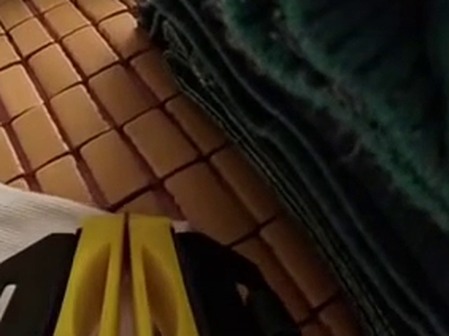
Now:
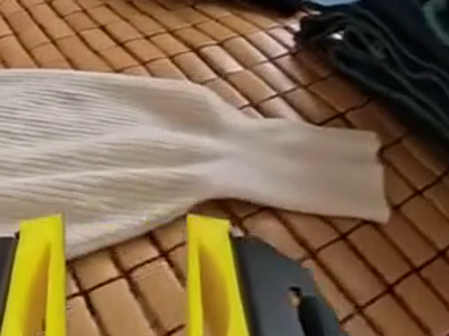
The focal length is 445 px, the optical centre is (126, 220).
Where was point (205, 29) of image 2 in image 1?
[12, 37]
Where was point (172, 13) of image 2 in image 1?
out of view
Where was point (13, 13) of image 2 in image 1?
out of view
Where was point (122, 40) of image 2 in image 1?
out of view
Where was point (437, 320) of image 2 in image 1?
out of view
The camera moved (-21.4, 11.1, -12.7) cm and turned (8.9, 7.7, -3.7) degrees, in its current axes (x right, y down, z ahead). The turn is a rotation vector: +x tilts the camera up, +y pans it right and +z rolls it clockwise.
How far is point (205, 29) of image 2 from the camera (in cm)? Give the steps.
In image 1: (12, 37)
Lens distortion: too large to triangulate
Depth by eye ≈ 46.1 cm
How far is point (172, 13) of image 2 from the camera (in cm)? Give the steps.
In image 1: out of view, so can't triangulate
Depth by eye ≈ 48.7 cm
